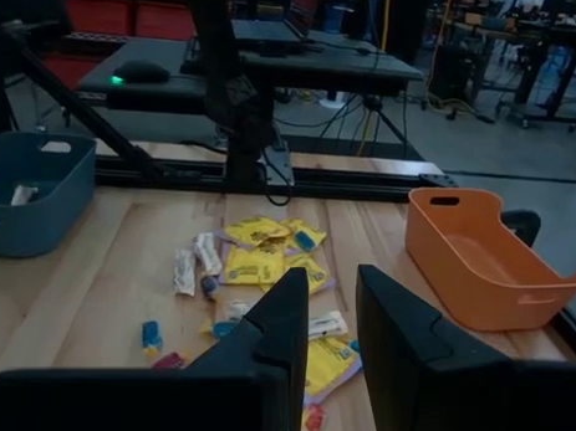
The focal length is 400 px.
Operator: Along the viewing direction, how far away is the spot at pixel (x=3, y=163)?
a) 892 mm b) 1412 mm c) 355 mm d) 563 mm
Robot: d)
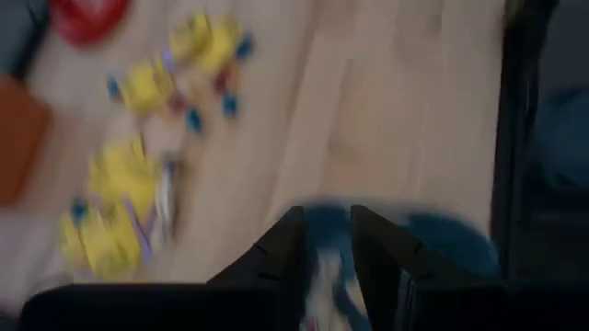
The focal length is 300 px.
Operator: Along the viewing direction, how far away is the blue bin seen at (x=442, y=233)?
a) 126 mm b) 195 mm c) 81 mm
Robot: b)
